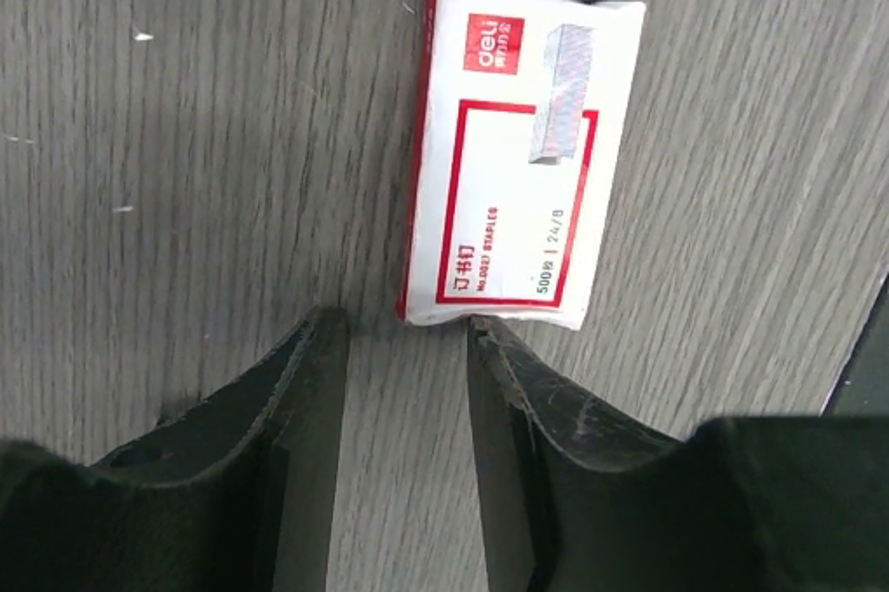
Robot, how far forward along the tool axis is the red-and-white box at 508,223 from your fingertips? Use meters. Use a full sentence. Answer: In the gripper's forward direction, the gap from the tips to the red-and-white box at 508,223 measures 0.007 m.
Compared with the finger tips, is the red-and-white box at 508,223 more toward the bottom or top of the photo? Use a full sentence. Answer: The red-and-white box at 508,223 is nearer the top of the photo than the finger tips.
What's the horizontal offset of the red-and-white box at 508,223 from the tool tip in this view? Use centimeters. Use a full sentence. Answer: Lining my fingers up with the red-and-white box at 508,223 takes a sideways move of 2.1 cm to the right.
